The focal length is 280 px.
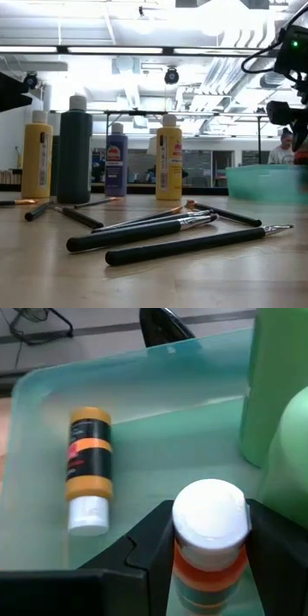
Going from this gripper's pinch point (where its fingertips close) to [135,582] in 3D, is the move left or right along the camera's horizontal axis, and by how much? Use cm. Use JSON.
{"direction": "left", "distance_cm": 2.7}

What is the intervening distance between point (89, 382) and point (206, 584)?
0.708 ft

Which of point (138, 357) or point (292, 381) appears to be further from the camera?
point (138, 357)

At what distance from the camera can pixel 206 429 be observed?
0.244 m

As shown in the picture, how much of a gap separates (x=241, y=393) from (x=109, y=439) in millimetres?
129

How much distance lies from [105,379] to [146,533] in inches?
8.39

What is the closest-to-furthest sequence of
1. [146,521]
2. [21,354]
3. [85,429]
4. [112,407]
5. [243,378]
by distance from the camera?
[146,521], [85,429], [243,378], [112,407], [21,354]

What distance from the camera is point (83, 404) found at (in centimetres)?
27.5

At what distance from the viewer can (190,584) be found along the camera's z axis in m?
0.105

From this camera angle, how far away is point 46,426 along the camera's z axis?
0.262 m

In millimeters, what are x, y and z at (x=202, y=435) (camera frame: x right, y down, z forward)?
(43, -23, 241)

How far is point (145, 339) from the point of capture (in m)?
0.306

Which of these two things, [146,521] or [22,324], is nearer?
[146,521]

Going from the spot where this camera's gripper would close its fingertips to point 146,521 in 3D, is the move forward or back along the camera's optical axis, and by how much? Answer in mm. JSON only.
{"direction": "back", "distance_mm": 23}

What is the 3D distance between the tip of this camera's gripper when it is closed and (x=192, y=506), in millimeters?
16

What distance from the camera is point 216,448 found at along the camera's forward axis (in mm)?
233

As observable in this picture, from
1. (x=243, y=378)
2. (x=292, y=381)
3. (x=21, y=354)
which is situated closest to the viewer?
(x=292, y=381)

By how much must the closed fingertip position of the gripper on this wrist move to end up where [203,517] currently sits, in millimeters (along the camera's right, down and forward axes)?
(-7, 0, -15)

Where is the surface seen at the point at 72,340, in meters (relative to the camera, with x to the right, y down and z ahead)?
(-0.482, -0.731, 1.732)

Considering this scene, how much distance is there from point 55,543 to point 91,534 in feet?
0.113

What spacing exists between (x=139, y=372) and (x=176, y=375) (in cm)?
3.4

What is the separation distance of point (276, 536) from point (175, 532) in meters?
0.035

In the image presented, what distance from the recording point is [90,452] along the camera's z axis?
21.6 centimetres

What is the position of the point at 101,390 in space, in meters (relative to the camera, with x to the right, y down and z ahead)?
(-0.049, -0.068, 0.269)

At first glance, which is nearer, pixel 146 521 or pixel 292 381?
pixel 146 521

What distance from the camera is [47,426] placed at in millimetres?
262

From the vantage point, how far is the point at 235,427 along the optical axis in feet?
0.785
